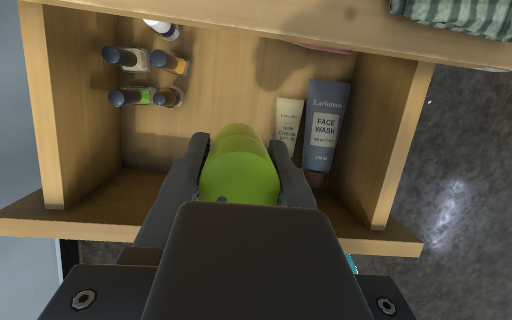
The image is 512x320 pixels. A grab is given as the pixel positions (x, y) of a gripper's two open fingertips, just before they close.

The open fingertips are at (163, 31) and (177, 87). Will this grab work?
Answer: Yes

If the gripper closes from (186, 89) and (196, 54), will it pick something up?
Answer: No

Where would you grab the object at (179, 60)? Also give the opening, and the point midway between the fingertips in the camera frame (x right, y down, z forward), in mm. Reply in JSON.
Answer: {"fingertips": [[164, 79], [176, 44]], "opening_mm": 39, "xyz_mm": [-92, -105, 263]}

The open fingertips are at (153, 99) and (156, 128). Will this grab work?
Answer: No

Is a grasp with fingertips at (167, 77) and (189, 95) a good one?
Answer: No

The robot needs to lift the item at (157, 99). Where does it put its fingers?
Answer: [[166, 80], [175, 114]]

